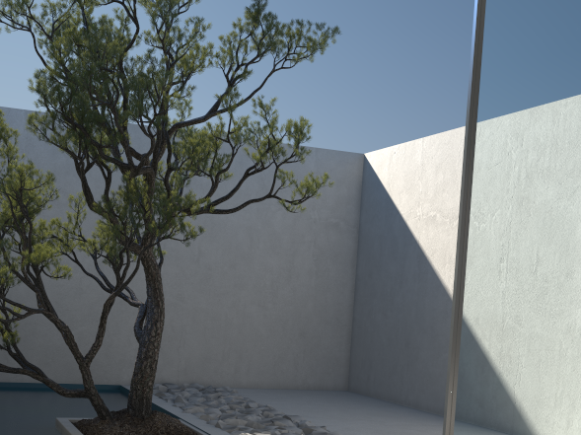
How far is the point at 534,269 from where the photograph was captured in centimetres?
398

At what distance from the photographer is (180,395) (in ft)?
25.9

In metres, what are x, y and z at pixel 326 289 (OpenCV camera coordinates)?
(0.41, 0.83, 10.05)

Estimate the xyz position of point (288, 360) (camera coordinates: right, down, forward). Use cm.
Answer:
(-2, 162, 981)

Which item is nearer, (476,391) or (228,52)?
(476,391)

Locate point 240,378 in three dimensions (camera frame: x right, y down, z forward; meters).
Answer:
(-0.56, 1.78, 9.57)

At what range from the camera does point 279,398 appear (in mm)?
8761

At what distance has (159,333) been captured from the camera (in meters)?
6.20

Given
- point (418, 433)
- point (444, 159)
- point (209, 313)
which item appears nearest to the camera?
point (418, 433)

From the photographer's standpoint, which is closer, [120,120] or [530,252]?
[530,252]

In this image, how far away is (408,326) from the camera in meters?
9.02

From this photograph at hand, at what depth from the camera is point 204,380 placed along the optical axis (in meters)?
9.40

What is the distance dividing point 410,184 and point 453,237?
40.3 inches

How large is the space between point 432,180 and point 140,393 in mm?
4093

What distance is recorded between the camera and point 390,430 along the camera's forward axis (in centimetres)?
705

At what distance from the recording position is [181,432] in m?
6.09

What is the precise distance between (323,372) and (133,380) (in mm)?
4186

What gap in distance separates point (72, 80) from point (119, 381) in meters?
4.50

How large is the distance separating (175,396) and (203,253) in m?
1.85

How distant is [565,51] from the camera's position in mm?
4105

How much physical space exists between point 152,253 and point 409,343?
3.61 m

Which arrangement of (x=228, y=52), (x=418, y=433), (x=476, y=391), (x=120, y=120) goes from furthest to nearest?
1. (x=418, y=433)
2. (x=228, y=52)
3. (x=120, y=120)
4. (x=476, y=391)

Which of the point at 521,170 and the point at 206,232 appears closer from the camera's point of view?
the point at 521,170
